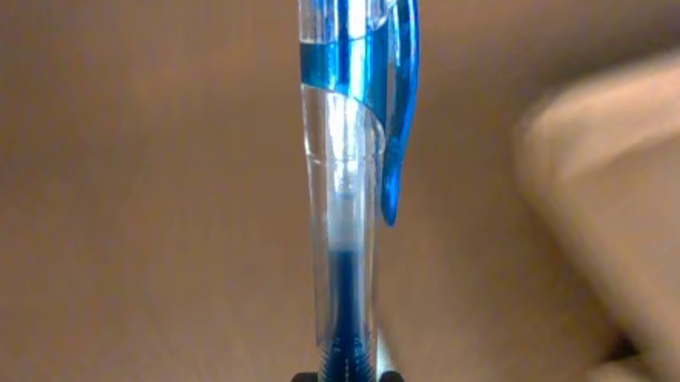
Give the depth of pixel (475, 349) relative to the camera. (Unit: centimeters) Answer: 25.6 centimeters
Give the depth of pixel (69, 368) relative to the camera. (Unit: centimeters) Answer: 28.3 centimeters
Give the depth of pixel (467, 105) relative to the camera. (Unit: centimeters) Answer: 27.8 centimeters
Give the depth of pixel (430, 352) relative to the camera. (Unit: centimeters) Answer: 25.9 centimeters
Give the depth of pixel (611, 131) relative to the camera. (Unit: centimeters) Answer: 26.4 centimeters
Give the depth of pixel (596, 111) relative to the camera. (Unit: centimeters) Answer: 25.9 centimeters
